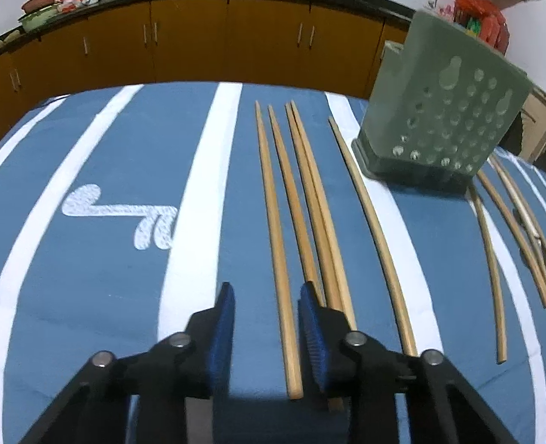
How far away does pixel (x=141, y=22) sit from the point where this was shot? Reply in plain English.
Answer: Pixel (x=141, y=22) sits about 90 centimeters away.
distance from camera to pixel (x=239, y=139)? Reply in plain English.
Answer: Roughly 22 centimeters from the viewpoint.
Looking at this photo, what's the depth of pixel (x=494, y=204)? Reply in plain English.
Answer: It's about 23 centimeters away.
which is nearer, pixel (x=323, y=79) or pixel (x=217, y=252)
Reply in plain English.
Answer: That's pixel (x=217, y=252).
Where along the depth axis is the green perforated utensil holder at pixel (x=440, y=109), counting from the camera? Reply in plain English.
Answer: The camera is 15 centimeters from the green perforated utensil holder at pixel (x=440, y=109).
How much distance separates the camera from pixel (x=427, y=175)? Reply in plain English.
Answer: 21 centimeters or so.
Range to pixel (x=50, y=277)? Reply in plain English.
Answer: The camera is 12 centimeters from pixel (x=50, y=277).
